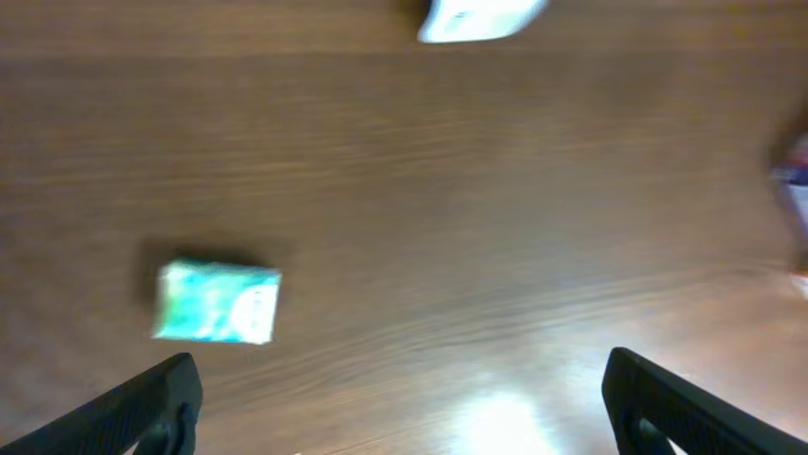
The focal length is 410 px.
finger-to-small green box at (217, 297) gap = 23.1 cm
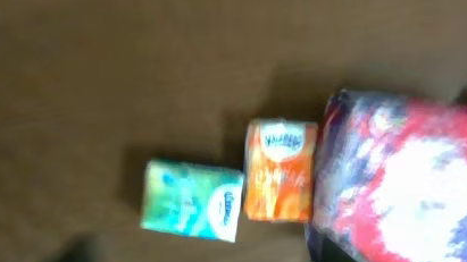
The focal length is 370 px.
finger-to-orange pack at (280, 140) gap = 19.6 cm
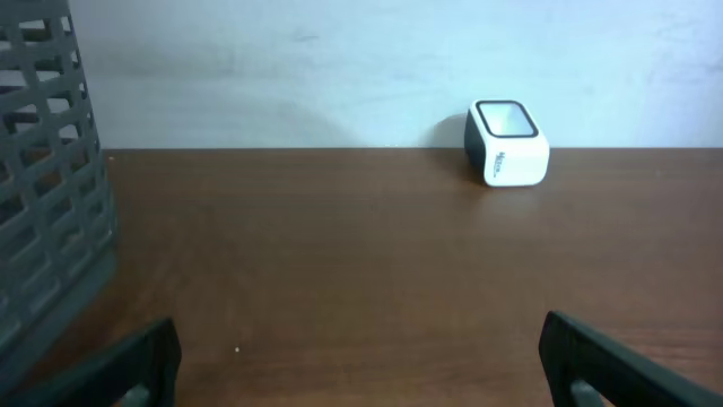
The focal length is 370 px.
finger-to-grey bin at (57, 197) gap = 27.2 cm
